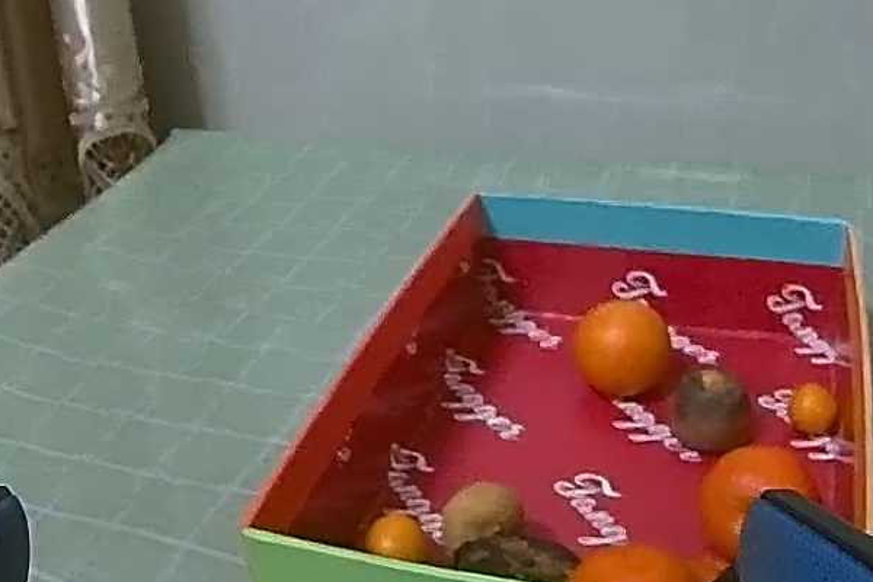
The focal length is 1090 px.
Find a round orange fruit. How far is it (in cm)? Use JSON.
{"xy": [619, 344], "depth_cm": 41.2}
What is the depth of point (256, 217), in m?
0.628
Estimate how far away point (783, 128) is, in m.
0.666
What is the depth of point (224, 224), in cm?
62.0
